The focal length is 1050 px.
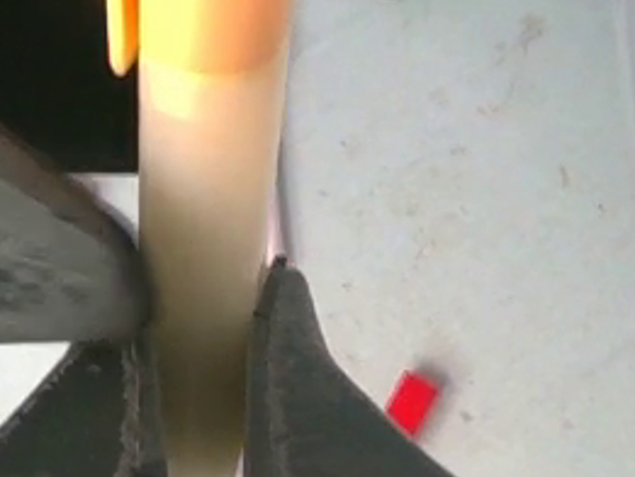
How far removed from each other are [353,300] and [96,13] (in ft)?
0.856

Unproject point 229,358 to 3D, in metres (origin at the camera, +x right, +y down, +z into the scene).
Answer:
(-0.009, 0.012, 0.106)

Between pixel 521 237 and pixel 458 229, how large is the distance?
0.022 m

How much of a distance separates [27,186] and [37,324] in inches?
0.61

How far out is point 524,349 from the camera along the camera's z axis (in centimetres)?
36.6

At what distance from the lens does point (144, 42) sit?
0.101m

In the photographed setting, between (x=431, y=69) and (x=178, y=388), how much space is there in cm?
31.0

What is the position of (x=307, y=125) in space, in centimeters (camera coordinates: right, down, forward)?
(-0.5, -4.3, 39.8)

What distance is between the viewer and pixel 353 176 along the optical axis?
0.390 m

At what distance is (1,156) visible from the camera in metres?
0.099

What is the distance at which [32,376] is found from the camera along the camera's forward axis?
400mm

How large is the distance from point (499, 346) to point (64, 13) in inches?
10.39

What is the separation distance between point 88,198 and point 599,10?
0.318m

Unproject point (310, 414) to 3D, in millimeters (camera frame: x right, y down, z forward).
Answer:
(-1, 15, 93)

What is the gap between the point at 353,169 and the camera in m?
0.391

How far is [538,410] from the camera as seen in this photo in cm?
36.1

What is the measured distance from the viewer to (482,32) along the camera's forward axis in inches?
15.44

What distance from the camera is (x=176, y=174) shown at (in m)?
0.106

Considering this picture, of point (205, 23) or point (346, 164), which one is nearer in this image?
point (205, 23)
